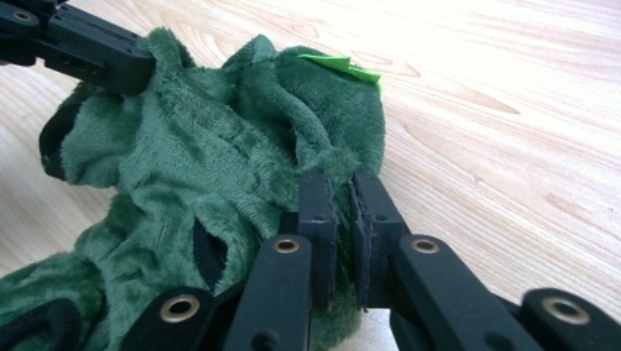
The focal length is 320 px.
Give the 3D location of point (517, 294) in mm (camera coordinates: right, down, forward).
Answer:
(98, 56, 149)

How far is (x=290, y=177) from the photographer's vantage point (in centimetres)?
10.2

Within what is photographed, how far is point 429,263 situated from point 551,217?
0.479 ft

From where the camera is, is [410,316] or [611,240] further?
[611,240]

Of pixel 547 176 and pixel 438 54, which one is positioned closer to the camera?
pixel 547 176

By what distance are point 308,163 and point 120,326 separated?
0.326 feet

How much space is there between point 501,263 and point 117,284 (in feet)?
0.590

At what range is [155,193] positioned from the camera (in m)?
0.147

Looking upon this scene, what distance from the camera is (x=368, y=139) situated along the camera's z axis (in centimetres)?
11.4

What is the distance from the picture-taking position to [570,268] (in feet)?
0.500

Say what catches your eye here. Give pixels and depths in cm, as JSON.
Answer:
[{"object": "bright green tag", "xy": [340, 66], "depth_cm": 13.6}]

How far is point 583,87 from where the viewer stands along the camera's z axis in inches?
8.37

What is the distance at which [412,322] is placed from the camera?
0.064 meters

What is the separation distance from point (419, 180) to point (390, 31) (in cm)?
15.2

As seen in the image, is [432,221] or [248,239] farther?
[432,221]

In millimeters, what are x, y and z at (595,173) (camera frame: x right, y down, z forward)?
(160, -1, 178)

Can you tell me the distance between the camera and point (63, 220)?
206 mm

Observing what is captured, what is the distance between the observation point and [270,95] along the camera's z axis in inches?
5.03
